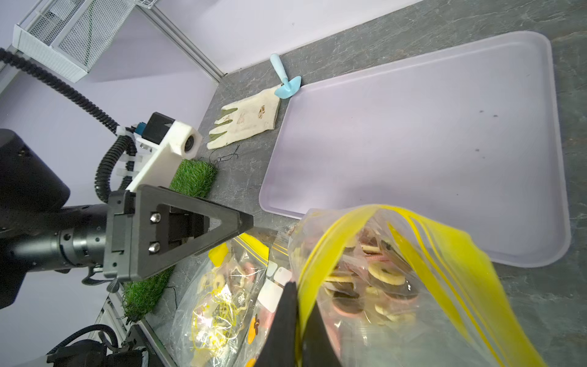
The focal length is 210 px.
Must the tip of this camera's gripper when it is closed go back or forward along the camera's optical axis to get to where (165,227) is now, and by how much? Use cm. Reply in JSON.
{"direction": "forward", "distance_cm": 6.5}

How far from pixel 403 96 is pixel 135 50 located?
74.0cm

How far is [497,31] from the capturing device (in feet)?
0.93

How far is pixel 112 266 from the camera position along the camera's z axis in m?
0.14

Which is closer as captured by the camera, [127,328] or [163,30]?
[127,328]

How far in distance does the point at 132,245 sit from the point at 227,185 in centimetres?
35.4

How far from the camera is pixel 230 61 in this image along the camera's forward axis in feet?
2.36

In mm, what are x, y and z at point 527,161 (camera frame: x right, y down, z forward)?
(244, -16, 215)

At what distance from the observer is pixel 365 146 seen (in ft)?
1.07

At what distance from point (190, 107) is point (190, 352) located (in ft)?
2.19

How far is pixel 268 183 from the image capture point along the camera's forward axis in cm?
41.0

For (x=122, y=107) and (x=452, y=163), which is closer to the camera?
(x=452, y=163)

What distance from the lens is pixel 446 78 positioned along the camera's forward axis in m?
0.29

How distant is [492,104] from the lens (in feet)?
0.83

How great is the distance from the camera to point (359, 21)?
0.45 metres

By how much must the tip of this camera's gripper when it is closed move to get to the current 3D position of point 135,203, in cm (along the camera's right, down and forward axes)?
(-11.6, -3.3, 5.4)

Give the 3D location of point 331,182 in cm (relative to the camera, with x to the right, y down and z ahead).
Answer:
(6.1, 0.6, 33.5)

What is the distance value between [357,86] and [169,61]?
639 mm

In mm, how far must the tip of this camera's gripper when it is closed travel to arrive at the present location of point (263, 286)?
229

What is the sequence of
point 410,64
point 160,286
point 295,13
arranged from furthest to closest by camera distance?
point 295,13 → point 160,286 → point 410,64

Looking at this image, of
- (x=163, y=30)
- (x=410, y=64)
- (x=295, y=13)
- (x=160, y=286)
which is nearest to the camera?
(x=410, y=64)

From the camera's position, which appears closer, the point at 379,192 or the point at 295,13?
the point at 379,192

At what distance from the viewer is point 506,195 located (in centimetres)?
21.4

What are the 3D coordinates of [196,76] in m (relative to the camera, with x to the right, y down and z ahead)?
(-0.354, -0.341, 0.742)

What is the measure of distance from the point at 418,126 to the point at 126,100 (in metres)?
0.74

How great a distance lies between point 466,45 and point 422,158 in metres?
0.17

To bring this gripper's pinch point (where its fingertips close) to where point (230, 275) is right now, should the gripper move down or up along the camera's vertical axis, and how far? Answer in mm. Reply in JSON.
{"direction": "down", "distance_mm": 97}
